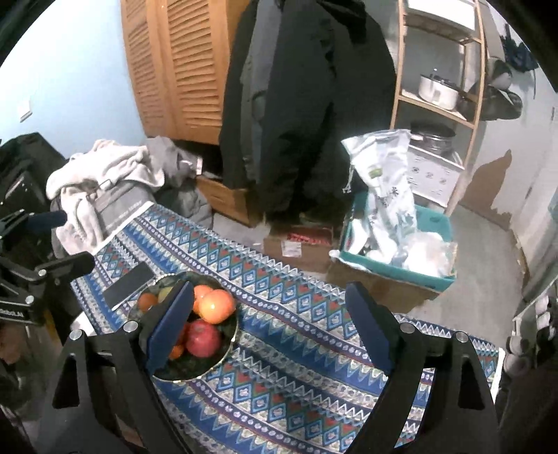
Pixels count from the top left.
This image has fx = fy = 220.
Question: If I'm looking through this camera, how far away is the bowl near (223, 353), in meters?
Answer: Approximately 0.302 m

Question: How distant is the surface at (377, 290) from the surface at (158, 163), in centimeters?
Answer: Approximately 87.4 cm

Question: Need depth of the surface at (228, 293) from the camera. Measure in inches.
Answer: Approximately 13.8 in

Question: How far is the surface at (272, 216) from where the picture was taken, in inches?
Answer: Approximately 37.3 in

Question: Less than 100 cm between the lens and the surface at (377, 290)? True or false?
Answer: True

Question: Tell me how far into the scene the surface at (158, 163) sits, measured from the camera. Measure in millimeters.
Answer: Approximately 728 mm

